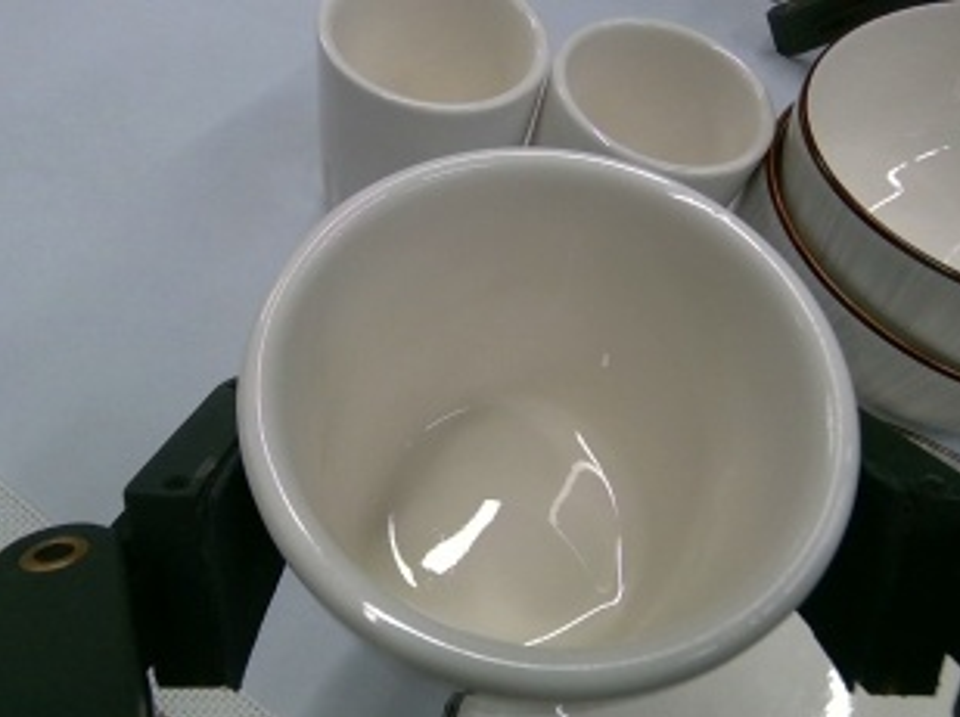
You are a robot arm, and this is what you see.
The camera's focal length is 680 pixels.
Judging by the image, how wide do you think the bowl at pixel (x=551, y=426) is?
66mm

How far apart, point to point, are the bowl at pixel (x=551, y=426) and the cup at pixel (x=430, y=63)?
148mm

Camera distance of the cup at pixel (x=430, y=63)?
216mm

Looking at this photo, what's the depth of the bowl at pixel (x=551, y=426)?
118mm

